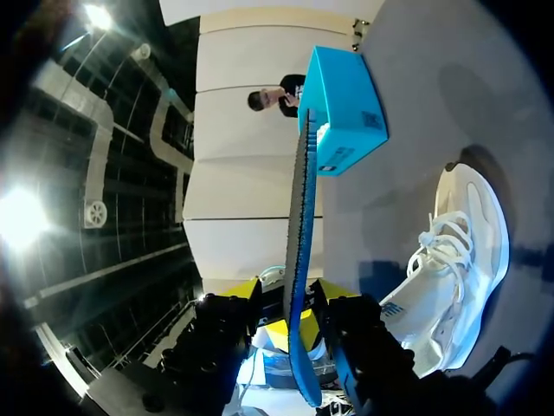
How far into the scene is the spot at pixel 350,229, counting from the camera?
1: 29 centimeters
2: 7 centimeters
3: 58 centimeters
4: 14 centimeters
Answer: 3
For the spot at pixel 169,127 and the spot at pixel 207,176, how much farther from the camera is the first?
1: 265 centimeters
2: 143 centimeters
Answer: 1
how far between the spot at pixel 169,127 and the spot at pixel 397,83
1: 1819 centimeters
2: 619 centimeters
3: 1061 centimeters
Answer: 2
